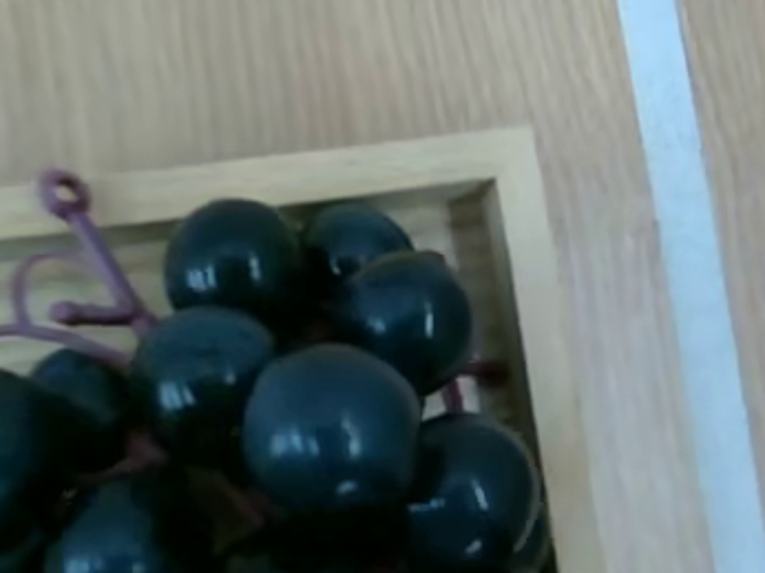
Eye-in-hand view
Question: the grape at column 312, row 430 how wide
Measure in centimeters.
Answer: Looks like 2.0 cm.

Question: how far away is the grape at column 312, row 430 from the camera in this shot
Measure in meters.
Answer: It's 0.092 m away.

